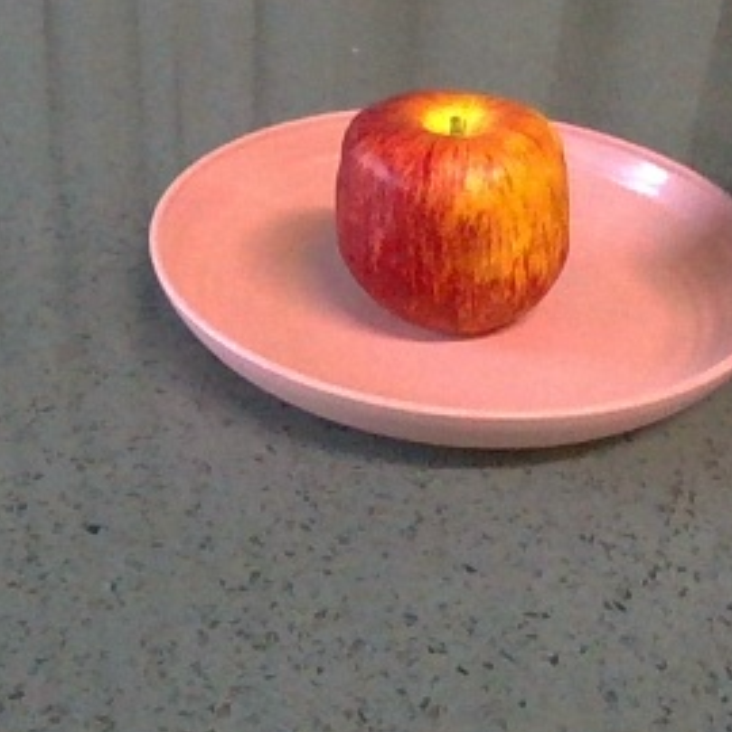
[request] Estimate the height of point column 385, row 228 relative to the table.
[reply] Its height is 4.7 cm.
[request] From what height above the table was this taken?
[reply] The camera is at 18.9 cm.
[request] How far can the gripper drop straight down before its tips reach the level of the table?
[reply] I'd estimate 12.1 cm.
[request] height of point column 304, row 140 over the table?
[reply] Its height is 2.8 cm.
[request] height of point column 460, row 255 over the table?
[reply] It's 4.3 cm up.
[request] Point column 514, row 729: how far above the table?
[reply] Its height is 0.0 cm.
